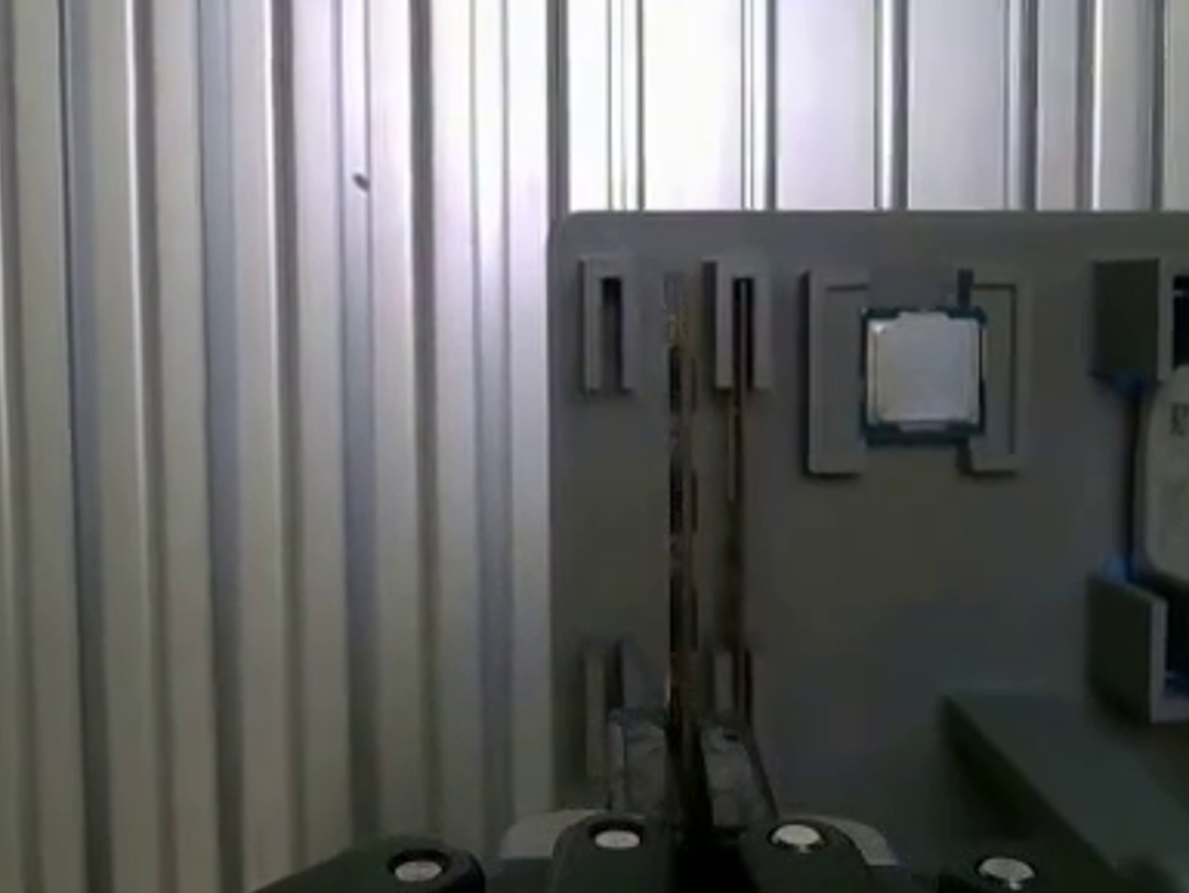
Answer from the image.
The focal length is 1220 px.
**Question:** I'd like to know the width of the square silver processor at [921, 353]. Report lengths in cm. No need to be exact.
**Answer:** 3 centimeters

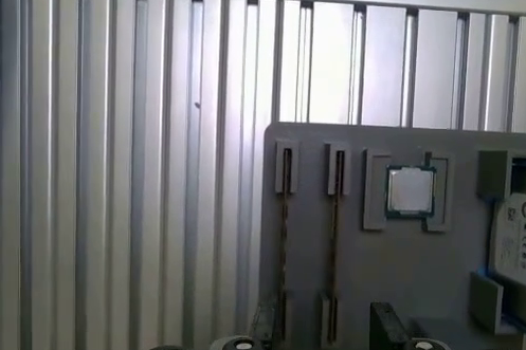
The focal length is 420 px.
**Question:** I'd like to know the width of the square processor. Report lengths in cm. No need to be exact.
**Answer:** 3 centimeters

